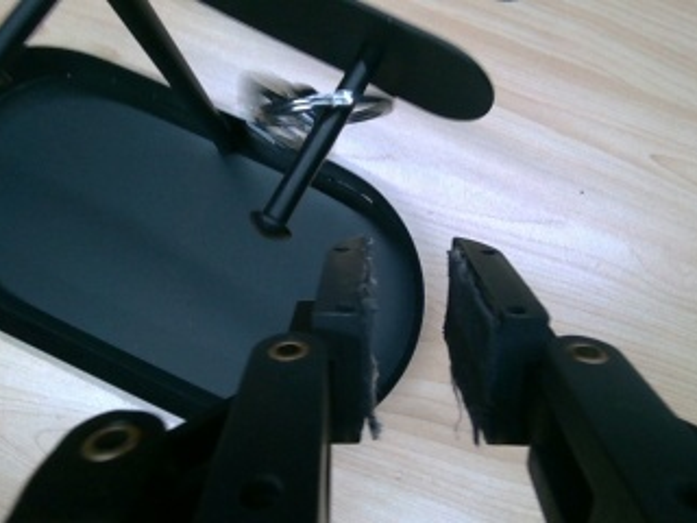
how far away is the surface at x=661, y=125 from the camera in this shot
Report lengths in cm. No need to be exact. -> About 29 centimeters.
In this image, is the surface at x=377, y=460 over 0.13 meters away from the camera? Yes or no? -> Yes.
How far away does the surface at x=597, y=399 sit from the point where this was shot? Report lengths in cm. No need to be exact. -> About 6 centimeters.
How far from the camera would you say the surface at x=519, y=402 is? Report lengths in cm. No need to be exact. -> About 8 centimeters.
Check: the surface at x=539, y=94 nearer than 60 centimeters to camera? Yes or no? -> Yes.
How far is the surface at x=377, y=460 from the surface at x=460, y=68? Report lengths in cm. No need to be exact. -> About 23 centimeters.
